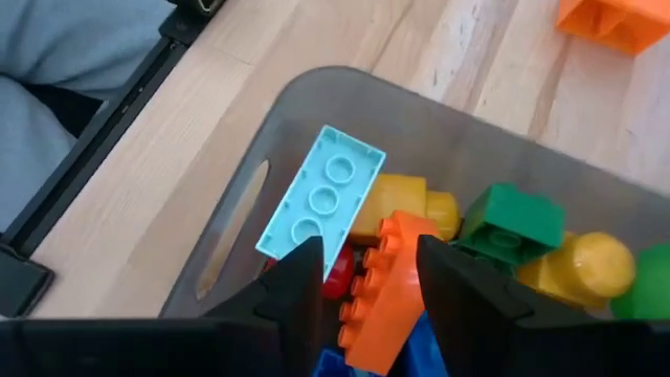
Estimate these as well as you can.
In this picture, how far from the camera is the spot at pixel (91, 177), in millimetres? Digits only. 192
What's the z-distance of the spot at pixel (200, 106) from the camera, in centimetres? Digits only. 20.8
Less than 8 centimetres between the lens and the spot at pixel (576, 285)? No.
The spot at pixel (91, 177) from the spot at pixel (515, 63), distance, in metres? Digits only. 0.281
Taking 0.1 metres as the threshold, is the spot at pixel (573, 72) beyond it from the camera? Yes.
